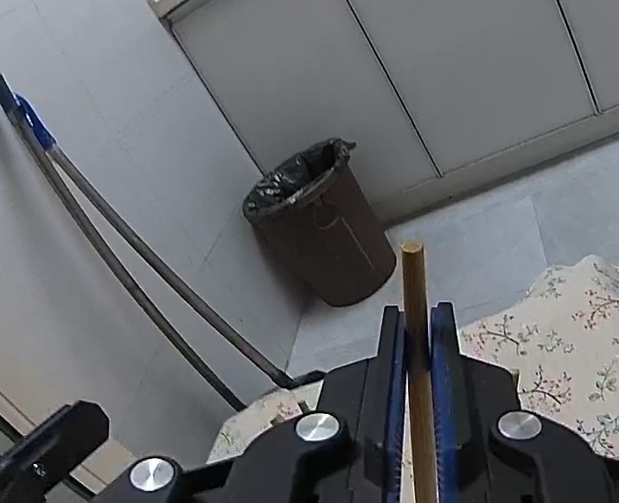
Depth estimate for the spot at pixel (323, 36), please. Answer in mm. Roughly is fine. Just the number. 1080
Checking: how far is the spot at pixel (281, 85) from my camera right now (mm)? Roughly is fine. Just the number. 1172
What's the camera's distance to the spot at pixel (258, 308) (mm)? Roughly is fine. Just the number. 1140
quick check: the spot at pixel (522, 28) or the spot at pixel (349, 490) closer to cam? spot at pixel (349, 490)
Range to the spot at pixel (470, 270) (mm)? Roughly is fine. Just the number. 1060
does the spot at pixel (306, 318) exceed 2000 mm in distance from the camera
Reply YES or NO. NO
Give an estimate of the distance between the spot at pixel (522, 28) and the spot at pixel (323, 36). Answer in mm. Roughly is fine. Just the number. 426
